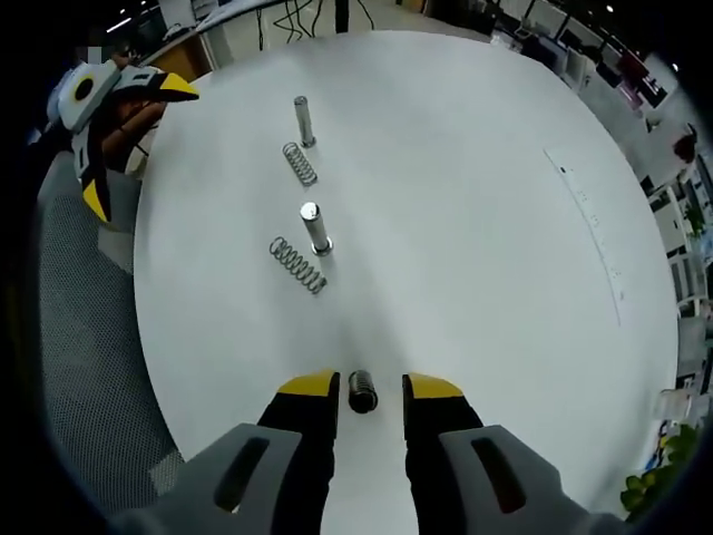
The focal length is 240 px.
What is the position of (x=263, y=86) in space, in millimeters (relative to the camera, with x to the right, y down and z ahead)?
(-154, -279, 247)

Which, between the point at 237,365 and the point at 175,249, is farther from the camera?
the point at 175,249

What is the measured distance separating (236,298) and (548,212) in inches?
13.43

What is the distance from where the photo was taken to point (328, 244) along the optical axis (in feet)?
0.600

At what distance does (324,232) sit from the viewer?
0.515 ft

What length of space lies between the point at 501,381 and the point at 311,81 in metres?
0.425

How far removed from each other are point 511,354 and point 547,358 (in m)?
0.052

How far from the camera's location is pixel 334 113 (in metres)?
0.229

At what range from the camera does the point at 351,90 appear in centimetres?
24.4

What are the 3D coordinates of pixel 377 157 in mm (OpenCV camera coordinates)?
(11, -113, 213)

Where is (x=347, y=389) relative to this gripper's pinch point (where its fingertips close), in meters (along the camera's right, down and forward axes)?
(-0.018, 0.026, 0.035)

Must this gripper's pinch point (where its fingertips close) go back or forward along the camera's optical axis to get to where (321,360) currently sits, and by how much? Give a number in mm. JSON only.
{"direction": "forward", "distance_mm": 40}

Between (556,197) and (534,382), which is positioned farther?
(556,197)

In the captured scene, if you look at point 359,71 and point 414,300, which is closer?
point 414,300

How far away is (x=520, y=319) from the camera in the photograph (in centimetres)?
18.1

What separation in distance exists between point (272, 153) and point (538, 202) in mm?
305

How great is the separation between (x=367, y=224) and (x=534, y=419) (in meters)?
0.254

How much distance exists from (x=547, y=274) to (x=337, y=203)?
224mm

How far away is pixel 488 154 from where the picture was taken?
0.747 ft

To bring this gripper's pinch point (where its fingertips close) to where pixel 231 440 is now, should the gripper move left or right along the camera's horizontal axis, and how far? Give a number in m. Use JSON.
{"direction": "left", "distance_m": 0.044}

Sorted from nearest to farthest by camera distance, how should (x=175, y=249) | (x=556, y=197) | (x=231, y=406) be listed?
(x=231, y=406), (x=175, y=249), (x=556, y=197)

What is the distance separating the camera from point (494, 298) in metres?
0.185

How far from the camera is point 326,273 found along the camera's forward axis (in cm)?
18.2

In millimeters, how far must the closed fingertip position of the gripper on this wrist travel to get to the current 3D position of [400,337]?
54

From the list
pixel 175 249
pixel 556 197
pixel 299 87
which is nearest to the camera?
pixel 175 249

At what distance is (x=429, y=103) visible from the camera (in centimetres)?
24.5

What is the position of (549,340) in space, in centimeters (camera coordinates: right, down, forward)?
(18.4, 6.9, 17.7)
